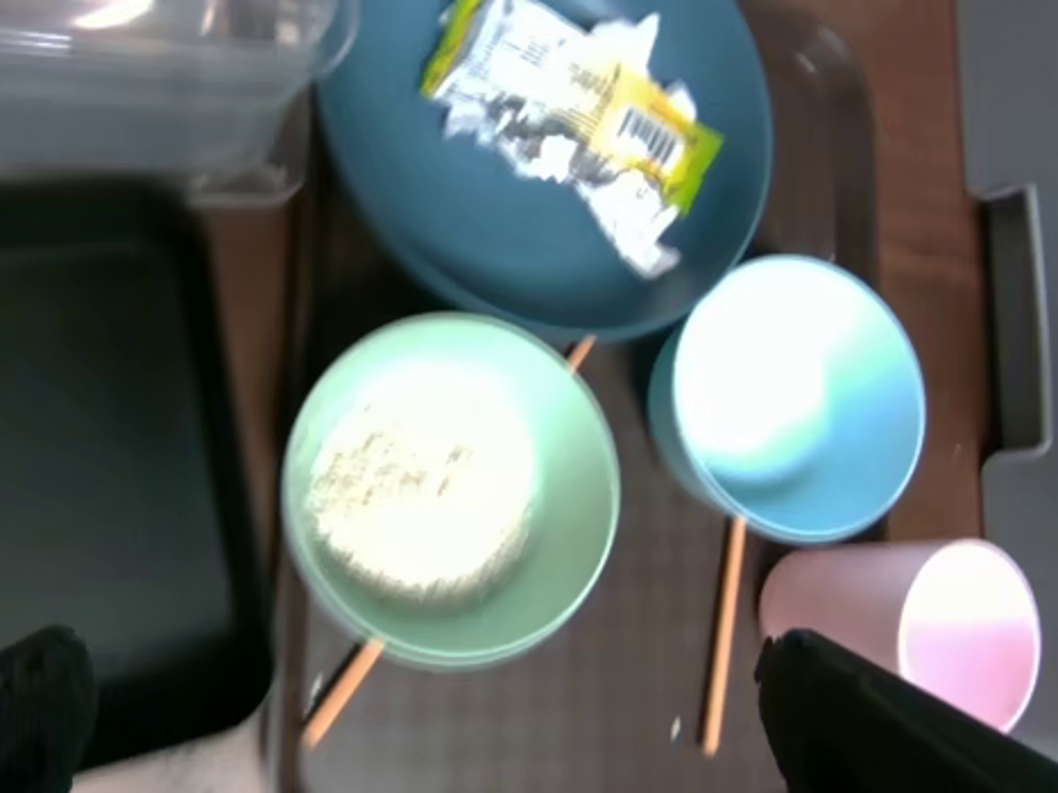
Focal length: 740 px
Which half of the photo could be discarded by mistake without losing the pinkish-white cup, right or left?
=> Left.
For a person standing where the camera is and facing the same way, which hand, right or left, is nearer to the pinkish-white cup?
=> Right.
